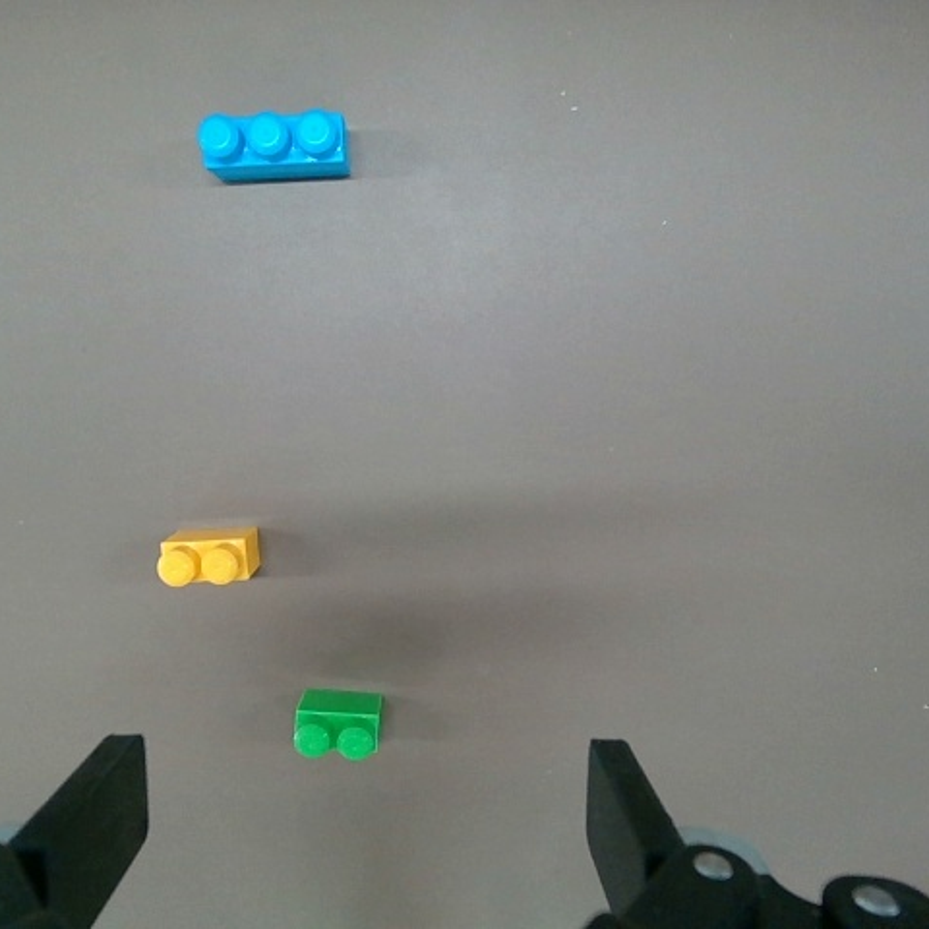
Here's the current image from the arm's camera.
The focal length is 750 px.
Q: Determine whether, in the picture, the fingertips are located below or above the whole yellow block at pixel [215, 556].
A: below
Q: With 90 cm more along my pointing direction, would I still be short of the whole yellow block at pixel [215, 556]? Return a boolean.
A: false
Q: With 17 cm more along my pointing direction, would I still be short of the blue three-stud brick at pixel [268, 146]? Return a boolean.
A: true
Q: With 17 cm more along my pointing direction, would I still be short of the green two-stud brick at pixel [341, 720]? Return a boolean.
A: true
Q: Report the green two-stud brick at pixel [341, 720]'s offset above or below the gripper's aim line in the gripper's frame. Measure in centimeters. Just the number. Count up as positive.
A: -15.9
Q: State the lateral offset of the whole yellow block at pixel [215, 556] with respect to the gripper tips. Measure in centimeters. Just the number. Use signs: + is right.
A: -13.3
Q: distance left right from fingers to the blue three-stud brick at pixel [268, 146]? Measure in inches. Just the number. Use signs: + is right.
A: -3.5
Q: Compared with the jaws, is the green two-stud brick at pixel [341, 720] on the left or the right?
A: left
